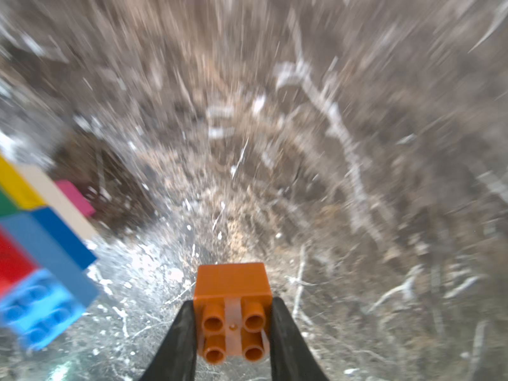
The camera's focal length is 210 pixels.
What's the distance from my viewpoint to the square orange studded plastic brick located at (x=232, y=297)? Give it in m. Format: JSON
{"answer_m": 0.086}
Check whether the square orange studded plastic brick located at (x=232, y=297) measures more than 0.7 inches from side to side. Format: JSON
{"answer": true}
